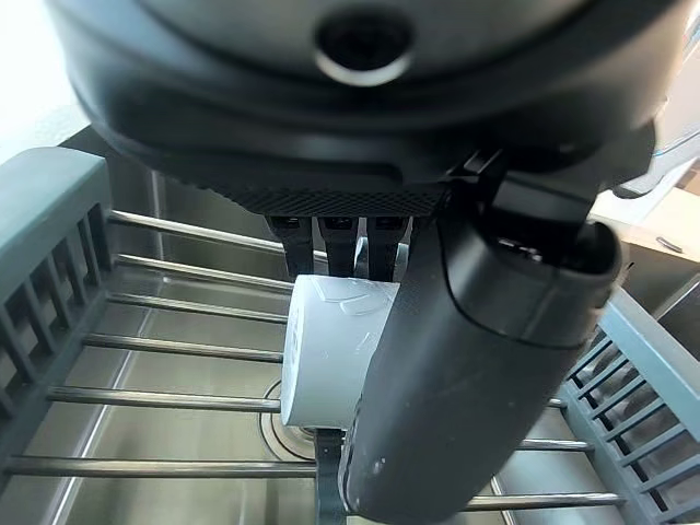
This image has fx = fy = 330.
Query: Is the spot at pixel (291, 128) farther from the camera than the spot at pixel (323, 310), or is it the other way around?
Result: spot at pixel (323, 310)
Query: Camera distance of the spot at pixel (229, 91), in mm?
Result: 46
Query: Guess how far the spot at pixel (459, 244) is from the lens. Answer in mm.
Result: 56
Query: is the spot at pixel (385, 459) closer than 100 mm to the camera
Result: yes
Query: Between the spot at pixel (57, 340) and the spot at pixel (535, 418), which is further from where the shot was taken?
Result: spot at pixel (57, 340)
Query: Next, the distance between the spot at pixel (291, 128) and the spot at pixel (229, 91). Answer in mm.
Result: 9
